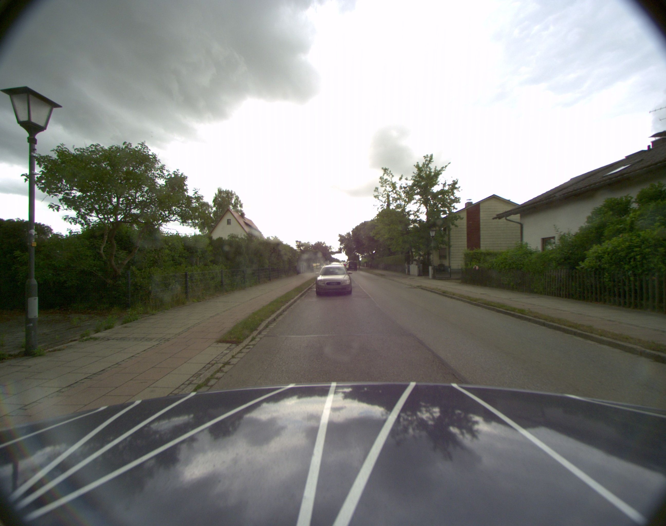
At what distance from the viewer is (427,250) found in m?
27.6

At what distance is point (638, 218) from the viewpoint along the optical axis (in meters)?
6.90

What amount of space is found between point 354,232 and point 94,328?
53.5m

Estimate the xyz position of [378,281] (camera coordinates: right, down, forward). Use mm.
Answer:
(3718, 1348, 19905)

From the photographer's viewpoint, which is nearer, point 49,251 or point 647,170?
point 49,251

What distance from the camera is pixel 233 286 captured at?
11.7 metres

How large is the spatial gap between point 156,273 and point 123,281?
0.84 metres

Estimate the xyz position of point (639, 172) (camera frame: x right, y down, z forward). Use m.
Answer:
(11.59, -3.55, 8.89)

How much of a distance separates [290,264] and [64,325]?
20284 mm

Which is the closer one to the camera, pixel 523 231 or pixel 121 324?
pixel 121 324

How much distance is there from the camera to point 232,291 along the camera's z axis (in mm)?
11461

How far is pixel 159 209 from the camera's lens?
547 centimetres

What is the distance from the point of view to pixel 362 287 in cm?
1511

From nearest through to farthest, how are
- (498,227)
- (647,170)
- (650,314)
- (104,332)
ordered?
1. (104,332)
2. (650,314)
3. (647,170)
4. (498,227)

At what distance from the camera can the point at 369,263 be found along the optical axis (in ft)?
217

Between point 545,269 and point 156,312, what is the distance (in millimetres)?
13396

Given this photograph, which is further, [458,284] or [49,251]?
[458,284]

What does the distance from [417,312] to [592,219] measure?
777 centimetres

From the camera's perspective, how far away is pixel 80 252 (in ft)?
23.0

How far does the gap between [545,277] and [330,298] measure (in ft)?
28.1

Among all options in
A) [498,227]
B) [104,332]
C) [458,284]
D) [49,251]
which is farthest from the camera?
[498,227]

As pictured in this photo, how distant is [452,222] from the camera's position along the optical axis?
79.3 feet

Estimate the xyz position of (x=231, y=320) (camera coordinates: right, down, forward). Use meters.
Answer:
(-2.81, 1.51, 6.40)
